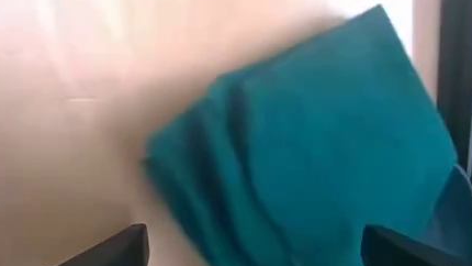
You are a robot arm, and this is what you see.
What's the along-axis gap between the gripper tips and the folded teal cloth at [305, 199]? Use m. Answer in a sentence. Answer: The approach depth from the fingertips to the folded teal cloth at [305, 199] is about 0.024 meters.
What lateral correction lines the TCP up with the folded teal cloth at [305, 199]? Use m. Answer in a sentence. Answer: Measured sideways from the fingers, the position of the folded teal cloth at [305, 199] is 0.023 meters to the right.
